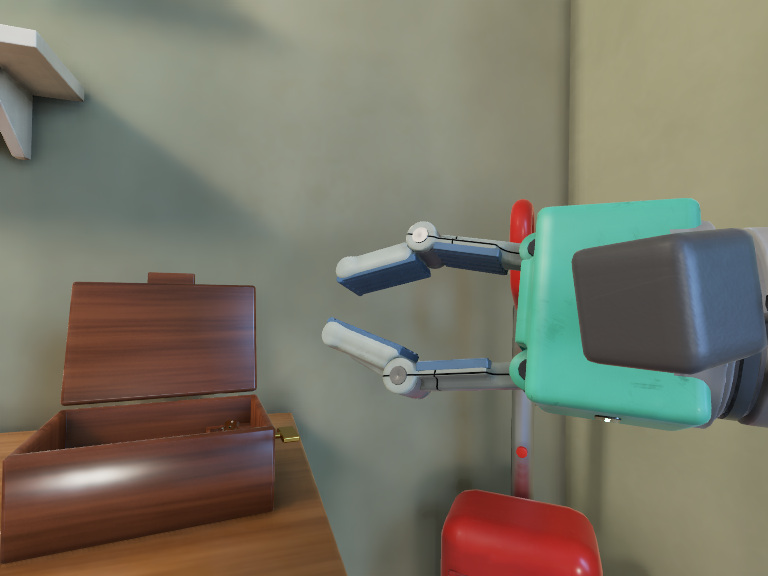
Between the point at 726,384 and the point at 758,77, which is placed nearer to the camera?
the point at 726,384

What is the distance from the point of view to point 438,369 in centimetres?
16.5

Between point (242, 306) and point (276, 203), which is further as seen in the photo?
point (276, 203)

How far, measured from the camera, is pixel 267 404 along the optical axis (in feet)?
2.177

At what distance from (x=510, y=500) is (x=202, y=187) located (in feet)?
2.148

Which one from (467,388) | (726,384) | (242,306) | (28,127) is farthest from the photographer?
(28,127)

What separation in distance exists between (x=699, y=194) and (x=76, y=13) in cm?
93.2

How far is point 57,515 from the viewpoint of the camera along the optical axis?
0.303 meters

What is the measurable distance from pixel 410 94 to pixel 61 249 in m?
0.603

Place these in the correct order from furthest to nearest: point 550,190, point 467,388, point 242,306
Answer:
point 550,190, point 242,306, point 467,388

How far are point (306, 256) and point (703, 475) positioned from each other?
0.673 meters

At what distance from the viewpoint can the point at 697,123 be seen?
1.988 ft

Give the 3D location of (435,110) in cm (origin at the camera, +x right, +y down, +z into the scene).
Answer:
(9.5, -32.6, 75.8)

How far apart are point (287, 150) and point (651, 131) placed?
1.959ft

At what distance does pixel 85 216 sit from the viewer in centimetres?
58.8

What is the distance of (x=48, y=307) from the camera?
0.574 metres

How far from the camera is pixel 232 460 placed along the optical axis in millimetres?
353

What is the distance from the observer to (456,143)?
0.771 meters

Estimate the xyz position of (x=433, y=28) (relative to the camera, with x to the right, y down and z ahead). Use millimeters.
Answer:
(91, -477, 758)

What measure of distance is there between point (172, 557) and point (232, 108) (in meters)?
0.599

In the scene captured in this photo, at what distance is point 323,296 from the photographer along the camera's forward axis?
692 millimetres

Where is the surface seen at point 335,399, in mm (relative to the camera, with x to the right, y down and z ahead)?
(-82, 189, 698)

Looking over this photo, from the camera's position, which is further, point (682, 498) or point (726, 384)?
point (682, 498)
